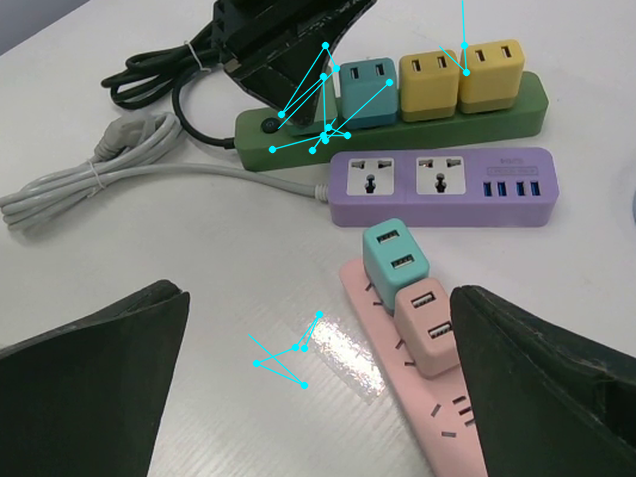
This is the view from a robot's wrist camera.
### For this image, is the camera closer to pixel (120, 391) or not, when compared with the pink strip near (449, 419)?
yes

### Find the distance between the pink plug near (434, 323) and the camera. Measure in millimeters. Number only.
231

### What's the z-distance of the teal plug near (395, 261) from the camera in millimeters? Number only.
253

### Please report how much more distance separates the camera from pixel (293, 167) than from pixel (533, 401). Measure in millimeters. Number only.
300

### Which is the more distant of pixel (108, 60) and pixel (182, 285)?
pixel (108, 60)

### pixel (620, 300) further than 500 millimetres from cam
no

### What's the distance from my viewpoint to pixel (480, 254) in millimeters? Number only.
326

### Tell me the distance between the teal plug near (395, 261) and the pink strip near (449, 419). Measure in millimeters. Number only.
89

